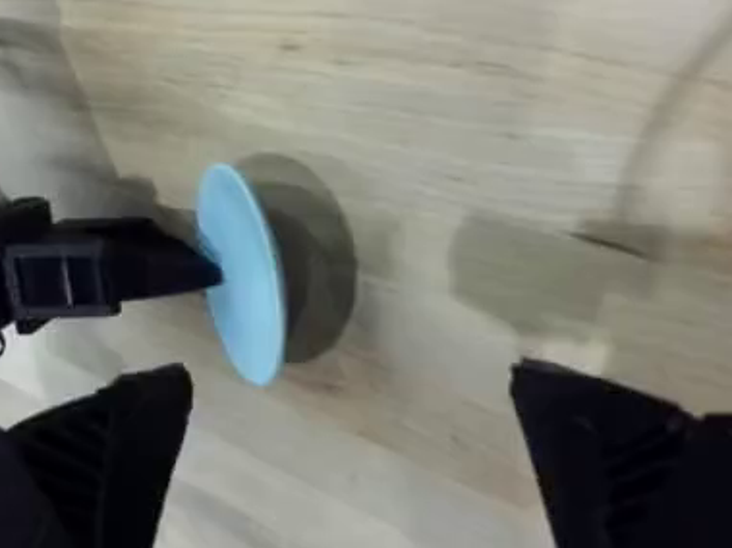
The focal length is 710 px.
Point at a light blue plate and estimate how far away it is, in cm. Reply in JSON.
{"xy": [236, 236], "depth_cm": 36.3}
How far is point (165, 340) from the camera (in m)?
0.451
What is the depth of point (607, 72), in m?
0.270
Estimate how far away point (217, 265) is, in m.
0.392
